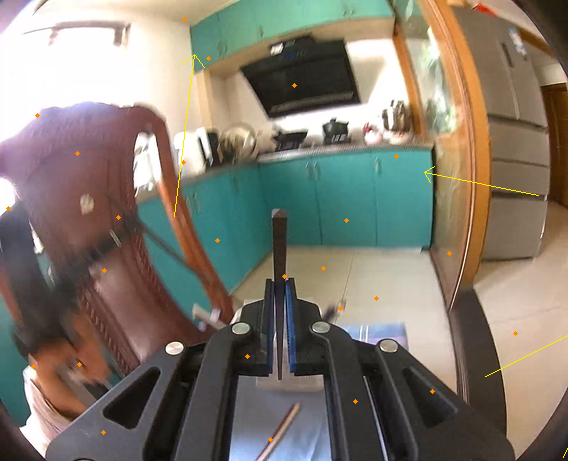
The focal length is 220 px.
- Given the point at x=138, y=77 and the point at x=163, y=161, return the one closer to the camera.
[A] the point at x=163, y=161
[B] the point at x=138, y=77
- A
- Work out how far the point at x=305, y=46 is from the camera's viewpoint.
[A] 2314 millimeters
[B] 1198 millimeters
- B
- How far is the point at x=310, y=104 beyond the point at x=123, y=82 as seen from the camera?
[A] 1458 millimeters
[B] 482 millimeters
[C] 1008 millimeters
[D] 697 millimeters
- D
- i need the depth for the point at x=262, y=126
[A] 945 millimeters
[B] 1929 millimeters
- B
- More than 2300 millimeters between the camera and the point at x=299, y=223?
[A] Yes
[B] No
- B
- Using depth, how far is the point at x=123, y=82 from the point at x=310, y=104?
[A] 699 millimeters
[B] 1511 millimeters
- B
